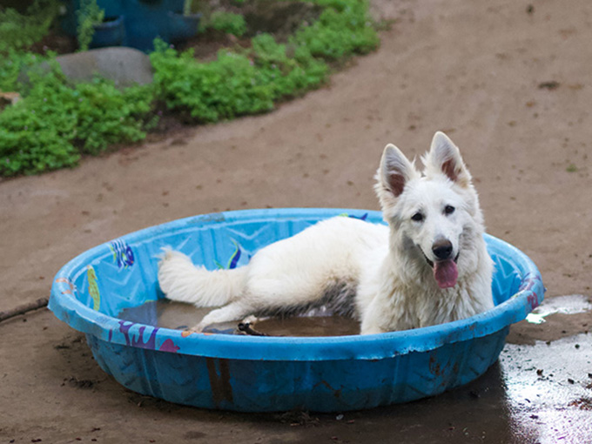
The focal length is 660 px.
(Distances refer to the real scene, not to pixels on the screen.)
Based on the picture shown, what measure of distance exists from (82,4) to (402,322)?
33.9 feet

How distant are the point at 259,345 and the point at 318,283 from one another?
5.24 feet

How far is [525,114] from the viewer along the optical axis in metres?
9.52

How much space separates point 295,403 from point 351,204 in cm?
416

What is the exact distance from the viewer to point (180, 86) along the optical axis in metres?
10.4

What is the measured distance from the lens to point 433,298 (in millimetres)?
3850

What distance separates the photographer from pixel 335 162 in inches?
349

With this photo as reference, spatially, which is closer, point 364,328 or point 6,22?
point 364,328

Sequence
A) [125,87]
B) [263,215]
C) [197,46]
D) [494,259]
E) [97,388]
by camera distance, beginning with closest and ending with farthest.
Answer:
[97,388] < [494,259] < [263,215] < [125,87] < [197,46]

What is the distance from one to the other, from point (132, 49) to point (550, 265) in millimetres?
8533

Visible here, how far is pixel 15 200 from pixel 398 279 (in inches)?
230

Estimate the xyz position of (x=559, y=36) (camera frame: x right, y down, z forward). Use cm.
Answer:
(465, -328, 1164)

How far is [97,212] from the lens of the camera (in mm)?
7613

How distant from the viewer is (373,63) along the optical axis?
11.9m

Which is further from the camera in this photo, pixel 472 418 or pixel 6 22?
pixel 6 22

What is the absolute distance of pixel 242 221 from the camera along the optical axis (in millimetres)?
5781

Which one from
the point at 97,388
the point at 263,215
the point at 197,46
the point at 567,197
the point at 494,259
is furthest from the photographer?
the point at 197,46

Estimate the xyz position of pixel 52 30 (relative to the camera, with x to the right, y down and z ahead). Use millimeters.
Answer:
(-4692, -3701, 12711)

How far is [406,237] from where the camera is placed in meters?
3.80

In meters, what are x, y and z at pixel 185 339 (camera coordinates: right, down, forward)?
(-0.57, 0.60, 3.38)

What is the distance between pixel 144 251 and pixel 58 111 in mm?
5161

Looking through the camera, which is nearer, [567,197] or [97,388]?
[97,388]

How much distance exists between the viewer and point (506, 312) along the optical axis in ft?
11.9
